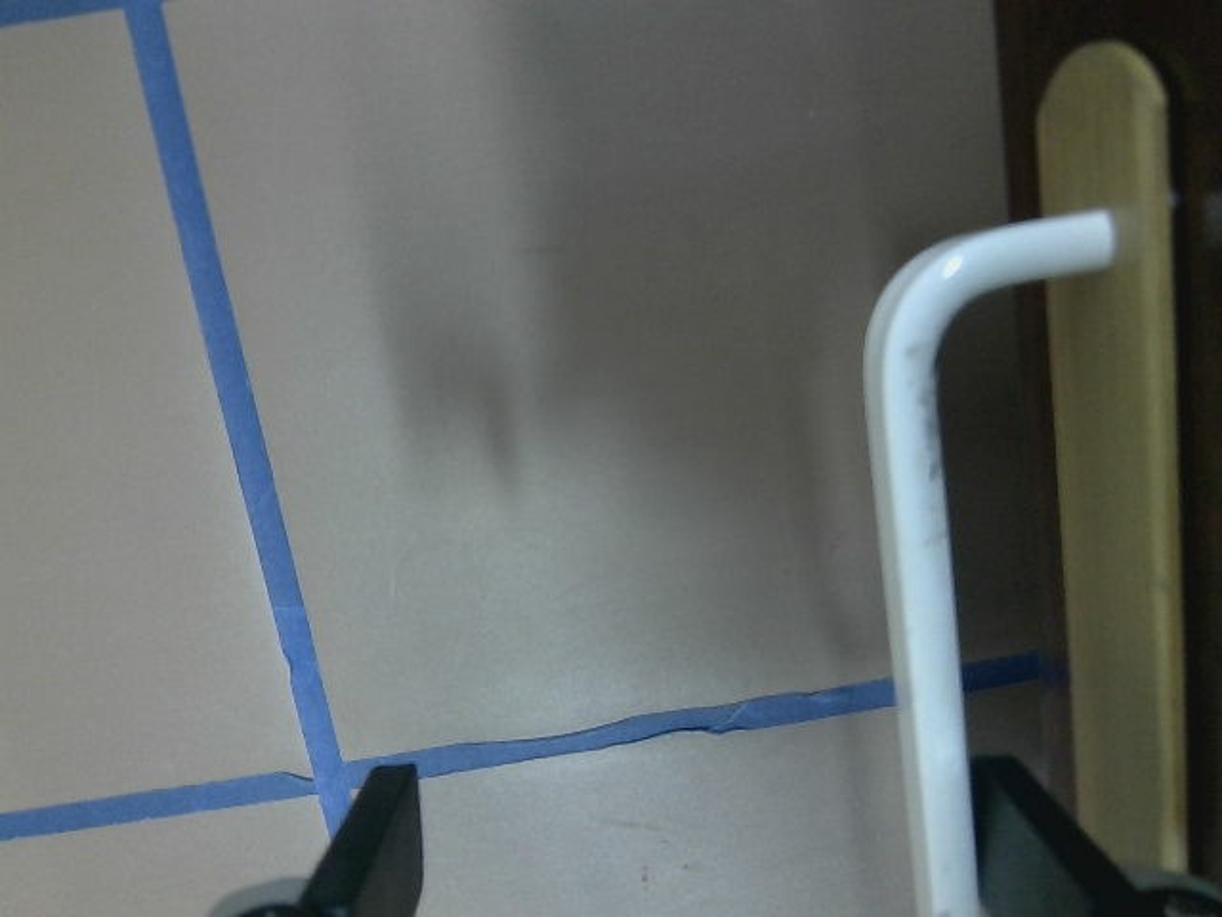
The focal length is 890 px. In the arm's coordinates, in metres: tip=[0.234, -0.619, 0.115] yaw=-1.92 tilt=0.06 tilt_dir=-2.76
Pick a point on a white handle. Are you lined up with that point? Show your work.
White handle: at (915, 572)
Spot straight below the gripper: (642, 583)
Gap right in the image ~ 0.028 m
Gap up in the image ~ 0.048 m
Image right, in the arm's axes = (cos(yaw), sin(yaw)) = (cos(-1.92), sin(-1.92)) = (-0.342, -0.940)
Image up, in the arm's axes = (-sin(yaw), cos(yaw)) = (0.940, -0.342)
Move = gap right * image right + gap up * image up = 0.028 * (-0.342, -0.940) + 0.048 * (0.940, -0.342) = (0.036, -0.043) m
New position = tip + move = (0.234, -0.619) + (0.036, -0.043) = (0.270, -0.662) m
Length of the move = sqrt(0.036**2 + (-0.043)**2) = 0.056 m
Lined up (within 0.02 m)? 0.056 >= 0.02, so no
